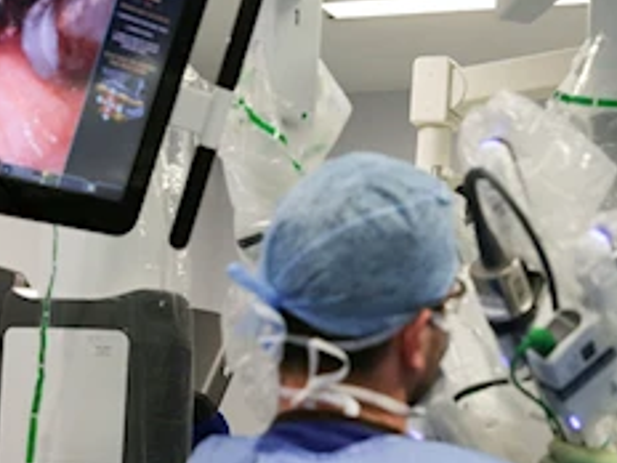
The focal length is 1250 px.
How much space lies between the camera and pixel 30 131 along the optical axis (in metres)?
1.52

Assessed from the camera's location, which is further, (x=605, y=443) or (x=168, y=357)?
(x=168, y=357)

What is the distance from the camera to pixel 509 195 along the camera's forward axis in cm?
148

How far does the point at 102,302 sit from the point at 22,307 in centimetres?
13

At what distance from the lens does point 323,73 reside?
1991mm

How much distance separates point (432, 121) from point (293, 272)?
1657 mm

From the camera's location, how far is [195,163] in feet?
5.66

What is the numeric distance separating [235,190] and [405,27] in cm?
433

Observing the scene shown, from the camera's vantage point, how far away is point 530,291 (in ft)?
4.79

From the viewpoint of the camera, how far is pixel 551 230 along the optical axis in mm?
1543

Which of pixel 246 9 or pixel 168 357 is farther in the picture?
pixel 168 357

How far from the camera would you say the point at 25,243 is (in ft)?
19.4

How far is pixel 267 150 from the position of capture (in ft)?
6.04

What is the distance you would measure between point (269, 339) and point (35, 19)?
48 cm

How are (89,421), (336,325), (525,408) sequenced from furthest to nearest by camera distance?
1. (89,421)
2. (525,408)
3. (336,325)

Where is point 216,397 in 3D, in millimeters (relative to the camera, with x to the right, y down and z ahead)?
(-205, 373, 2809)

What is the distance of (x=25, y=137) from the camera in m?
1.52

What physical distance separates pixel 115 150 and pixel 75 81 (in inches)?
4.2

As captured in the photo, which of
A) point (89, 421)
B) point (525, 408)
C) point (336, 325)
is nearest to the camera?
point (336, 325)

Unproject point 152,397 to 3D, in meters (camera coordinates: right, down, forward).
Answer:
(-0.24, 0.26, 1.96)

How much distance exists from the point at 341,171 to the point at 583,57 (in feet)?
2.46

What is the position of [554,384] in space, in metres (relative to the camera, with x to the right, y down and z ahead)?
(0.28, 0.18, 1.42)
